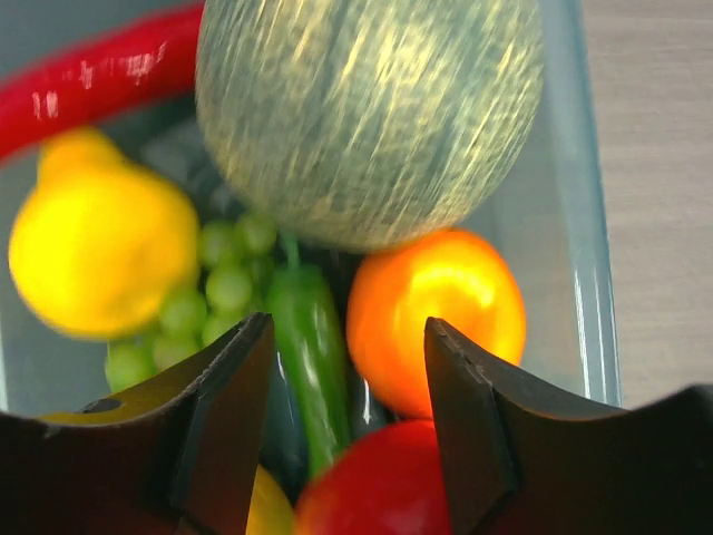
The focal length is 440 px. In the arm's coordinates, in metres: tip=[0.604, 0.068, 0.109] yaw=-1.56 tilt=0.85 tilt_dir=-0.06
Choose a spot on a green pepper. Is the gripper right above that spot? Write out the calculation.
Green pepper: at (306, 357)
Where the gripper would land: (341, 309)
Offset right in the image ~ -0.014 m
Offset up in the image ~ -0.018 m
Image right, in the arm's axes = (cos(yaw), sin(yaw)) = (cos(-1.56), sin(-1.56)) = (0.011, -1.000)
Image up, in the arm's axes = (-sin(yaw), cos(yaw)) = (1.000, 0.011)
Move = offset right * image right + offset up * image up = -0.014 * (0.011, -1.000) + (-0.018) * (1.000, 0.011) = (-0.018, 0.014) m
New position = tip + move = (0.604, 0.068) + (-0.018, 0.014) = (0.586, 0.082) m
Distance to move = sqrt((-0.018)**2 + 0.014**2) = 0.023 m
Lined up (within 0.02 m)? 0.023 >= 0.02, so no
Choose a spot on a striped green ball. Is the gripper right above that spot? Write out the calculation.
Striped green ball: at (368, 113)
Where the gripper would land: (341, 309)
Offset right in the image ~ 0.004 m
Offset up in the image ~ 0.060 m
Image right, in the arm's axes = (cos(yaw), sin(yaw)) = (cos(-1.56), sin(-1.56)) = (0.011, -1.000)
Image up, in the arm's axes = (-sin(yaw), cos(yaw)) = (1.000, 0.011)
Move = offset right * image right + offset up * image up = 0.004 * (0.011, -1.000) + 0.060 * (1.000, 0.011) = (0.060, -0.003) m
New position = tip + move = (0.604, 0.068) + (0.060, -0.003) = (0.664, 0.065) m
Distance to move = sqrt(0.060**2 + (-0.003)**2) = 0.060 m
Lined up (within 0.02 m)? 0.060 >= 0.02, so no
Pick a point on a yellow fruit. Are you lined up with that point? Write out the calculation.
Yellow fruit: at (100, 245)
Where the gripper would land: (341, 309)
Offset right in the image ~ -0.085 m
Offset up in the image ~ 0.027 m
Image right, in the arm's axes = (cos(yaw), sin(yaw)) = (cos(-1.56), sin(-1.56)) = (0.011, -1.000)
Image up, in the arm's axes = (-sin(yaw), cos(yaw)) = (1.000, 0.011)
Move = offset right * image right + offset up * image up = -0.085 * (0.011, -1.000) + 0.027 * (1.000, 0.011) = (0.026, 0.085) m
New position = tip + move = (0.604, 0.068) + (0.026, 0.085) = (0.630, 0.153) m
Distance to move = sqrt(0.026**2 + 0.085**2) = 0.089 m
Lined up (within 0.02 m)? 0.089 >= 0.02, so no
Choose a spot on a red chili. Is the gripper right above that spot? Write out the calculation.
Red chili: at (100, 78)
Where the gripper would land: (341, 309)
Offset right in the image ~ -0.093 m
Offset up in the image ~ 0.092 m
Image right, in the arm's axes = (cos(yaw), sin(yaw)) = (cos(-1.56), sin(-1.56)) = (0.011, -1.000)
Image up, in the arm's axes = (-sin(yaw), cos(yaw)) = (1.000, 0.011)
Move = offset right * image right + offset up * image up = -0.093 * (0.011, -1.000) + 0.092 * (1.000, 0.011) = (0.091, 0.094) m
New position = tip + move = (0.604, 0.068) + (0.091, 0.094) = (0.695, 0.162) m
Distance to move = sqrt(0.091**2 + 0.094**2) = 0.131 m
Lined up (within 0.02 m)? 0.131 >= 0.02, so no
